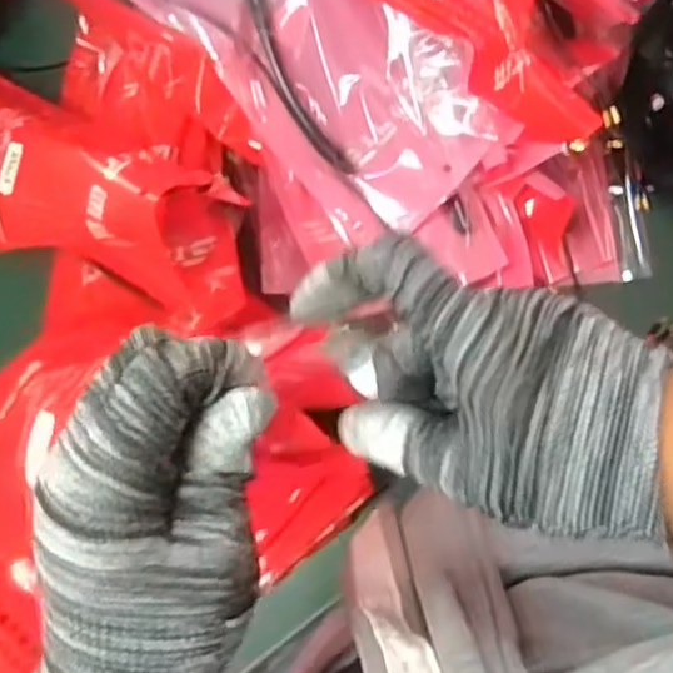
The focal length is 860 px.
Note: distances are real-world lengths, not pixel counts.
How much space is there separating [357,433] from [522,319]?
0.073 m

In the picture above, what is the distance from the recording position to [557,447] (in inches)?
10.23

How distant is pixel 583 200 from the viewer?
1.925ft

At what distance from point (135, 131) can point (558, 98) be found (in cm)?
27.7

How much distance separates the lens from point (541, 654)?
1.003 ft

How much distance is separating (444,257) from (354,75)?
0.131 metres

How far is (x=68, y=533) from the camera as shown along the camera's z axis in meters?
0.272

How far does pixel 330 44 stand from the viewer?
0.533 meters

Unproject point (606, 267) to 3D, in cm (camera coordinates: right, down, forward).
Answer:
(19.5, -5.1, 59.6)

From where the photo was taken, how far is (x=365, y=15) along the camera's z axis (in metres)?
0.525

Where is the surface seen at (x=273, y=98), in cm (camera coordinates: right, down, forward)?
(-3.8, -15.1, 53.3)

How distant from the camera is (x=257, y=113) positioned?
0.535 meters

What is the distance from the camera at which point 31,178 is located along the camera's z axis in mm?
533

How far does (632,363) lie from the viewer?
10.68 inches

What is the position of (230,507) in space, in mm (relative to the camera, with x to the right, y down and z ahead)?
(-31, 51, 285)
